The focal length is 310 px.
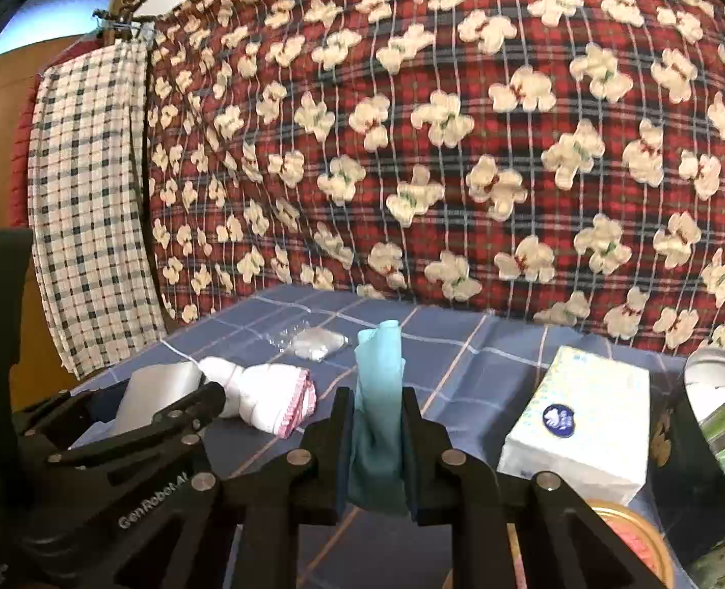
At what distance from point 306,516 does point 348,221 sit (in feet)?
1.356

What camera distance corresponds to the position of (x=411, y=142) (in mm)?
350

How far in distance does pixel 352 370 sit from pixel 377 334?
0.202 meters

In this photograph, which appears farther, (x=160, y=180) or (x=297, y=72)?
(x=160, y=180)

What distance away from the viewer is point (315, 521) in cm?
6.1

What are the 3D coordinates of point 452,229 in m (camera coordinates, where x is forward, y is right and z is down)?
(0.373, 0.110, -0.081)

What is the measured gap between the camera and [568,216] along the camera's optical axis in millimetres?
294

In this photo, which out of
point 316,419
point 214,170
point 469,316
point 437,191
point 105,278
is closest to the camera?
point 316,419

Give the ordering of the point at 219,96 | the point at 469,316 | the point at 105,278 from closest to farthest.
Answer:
the point at 469,316 < the point at 219,96 < the point at 105,278

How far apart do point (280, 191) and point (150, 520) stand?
0.496 metres

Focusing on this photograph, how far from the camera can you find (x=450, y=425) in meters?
0.222

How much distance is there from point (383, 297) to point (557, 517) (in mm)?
453

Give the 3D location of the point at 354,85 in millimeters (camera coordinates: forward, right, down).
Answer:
(357, -13, -284)

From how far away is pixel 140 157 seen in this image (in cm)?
65.2

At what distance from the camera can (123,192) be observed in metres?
0.639

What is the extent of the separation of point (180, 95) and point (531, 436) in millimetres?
941

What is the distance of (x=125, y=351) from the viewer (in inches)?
28.94

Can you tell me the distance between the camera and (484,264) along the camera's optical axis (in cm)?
37.1

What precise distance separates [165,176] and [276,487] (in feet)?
2.853

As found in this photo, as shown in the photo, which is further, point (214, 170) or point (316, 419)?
point (214, 170)

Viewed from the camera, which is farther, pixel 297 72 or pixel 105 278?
pixel 105 278

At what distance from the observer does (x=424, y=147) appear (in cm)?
34.4

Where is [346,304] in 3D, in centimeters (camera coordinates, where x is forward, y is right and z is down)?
(46.8, -2.4, 1.4)
